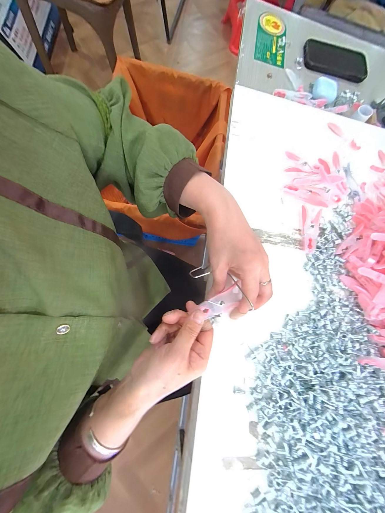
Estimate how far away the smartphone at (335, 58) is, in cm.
39.9
